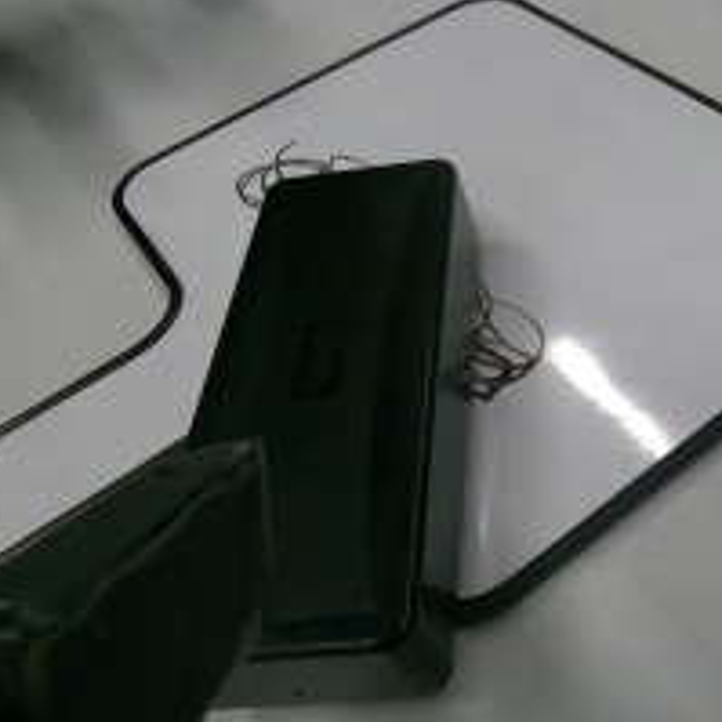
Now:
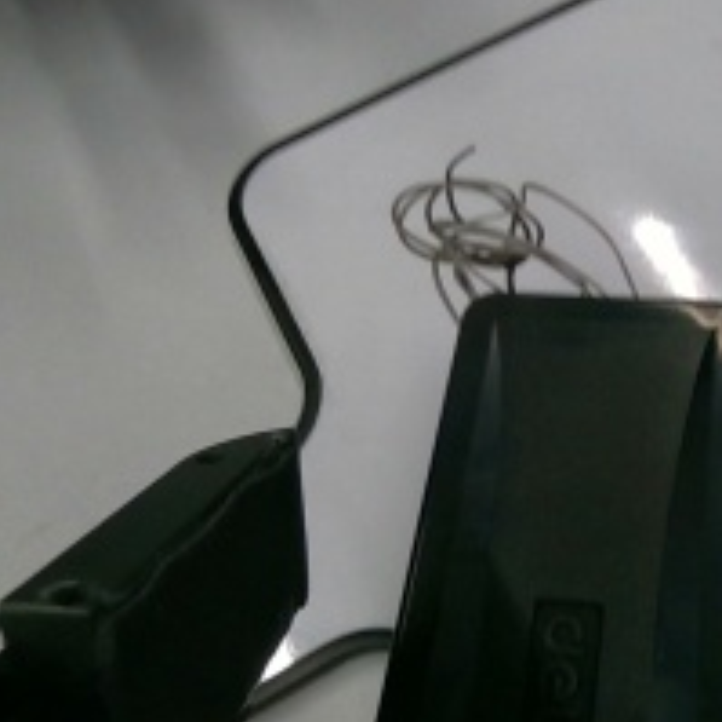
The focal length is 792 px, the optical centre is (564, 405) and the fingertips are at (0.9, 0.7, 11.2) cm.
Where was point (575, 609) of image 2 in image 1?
[335, 325]
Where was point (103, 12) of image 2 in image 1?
[14, 102]
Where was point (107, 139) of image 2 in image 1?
[16, 179]
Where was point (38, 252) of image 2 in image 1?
out of view
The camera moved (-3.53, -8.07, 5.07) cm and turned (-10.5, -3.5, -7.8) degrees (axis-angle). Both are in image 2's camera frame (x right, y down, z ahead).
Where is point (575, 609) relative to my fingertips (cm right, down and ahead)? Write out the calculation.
Match in image 1: (335, 325)
Lens distortion: small
Without the rotation = (335, 325) rotated by (10.5, 3.5, 7.8) degrees = (402, 148)
Shift in y = 148 - 609 = -461 px
Pixels from centre = 148 - 405 = -257 px
Depth = (focal length * move down - pixels from centre * move ahead) / shift = (792 * (-8.07) - (-257) * 5.07) / (-461) = (-6391.44 - (-1302.99)) / (-461) = -5088.45 / (-461) = 11.0 cm
Right of the camera = (x - centre x) * depth / focal length = (575 - 564) * 11.0 / 792 = 0.2 cm
Down from the camera = (y - centre y) * depth / focal length = (609 - 405) * 11.0 / 792 = 2.8 cm
From the fingertips = (right, down, depth) - fingertips = (0.2, 2.8, 11.0) - (0.9, 0.7, 11.2) = (-0.7, 2.1, -0.2) cm
Between the fingers? no
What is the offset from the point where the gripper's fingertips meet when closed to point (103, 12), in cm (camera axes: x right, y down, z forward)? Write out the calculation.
Match in image 1: (14, 102)
Lens distortion: small
Without the rotation = (14, 102) rotated by (10.5, 3.5, 7.8) degrees = (90, -138)
Shift in y = -138 - 12 = -150 px
Pixels from centre = -138 - 405 = -543 px
Depth = (focal length * move down - pixels from centre * move ahead) / shift = (792 * (-8.07) - (-543) * 5.07) / (-150) = (-6391.44 - (-2753.01)) / (-150) = -3638.43 / (-150) = 24.3 cm
Right of the camera ≈ -14.3 cm
Down from the camera ≈ -12.2 cm
From the fingertips = (right, down, depth) - fingertips = (-14.3, -12.2, 24.3) - (0.9, 0.7, 11.2) = (-15.2, -12.9, 13.1) cm
Between the fingers? no
